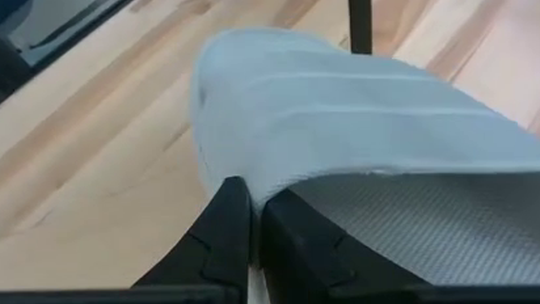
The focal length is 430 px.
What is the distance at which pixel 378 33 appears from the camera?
329mm

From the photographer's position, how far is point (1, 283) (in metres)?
0.247

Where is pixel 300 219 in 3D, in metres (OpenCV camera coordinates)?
(0.006, 0.013, 0.083)

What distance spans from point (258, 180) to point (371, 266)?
1.53 inches

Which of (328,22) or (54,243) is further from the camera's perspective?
(328,22)

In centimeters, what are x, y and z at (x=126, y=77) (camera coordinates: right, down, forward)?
(-12.2, -6.3, 35.1)

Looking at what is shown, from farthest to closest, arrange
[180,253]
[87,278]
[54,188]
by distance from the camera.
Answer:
[54,188]
[87,278]
[180,253]

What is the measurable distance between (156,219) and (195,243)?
0.644 ft

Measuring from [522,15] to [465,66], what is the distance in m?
0.066

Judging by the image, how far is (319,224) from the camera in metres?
0.082

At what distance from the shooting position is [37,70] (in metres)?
0.386

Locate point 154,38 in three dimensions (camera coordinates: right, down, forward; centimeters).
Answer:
(-10.7, -10.5, 38.0)

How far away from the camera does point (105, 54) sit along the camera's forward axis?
0.380 m

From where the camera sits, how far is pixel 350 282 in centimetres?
6.3

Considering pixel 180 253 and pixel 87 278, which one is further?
pixel 87 278

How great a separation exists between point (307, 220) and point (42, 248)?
23.5cm

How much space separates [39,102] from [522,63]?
0.366m

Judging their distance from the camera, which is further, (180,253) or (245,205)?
(245,205)

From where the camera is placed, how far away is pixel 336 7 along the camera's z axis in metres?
0.359

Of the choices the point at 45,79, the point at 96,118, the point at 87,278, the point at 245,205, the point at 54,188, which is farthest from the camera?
the point at 45,79

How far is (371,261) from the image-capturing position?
0.070 metres

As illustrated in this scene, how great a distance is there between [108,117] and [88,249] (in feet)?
0.375

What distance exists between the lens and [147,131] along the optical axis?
306 mm
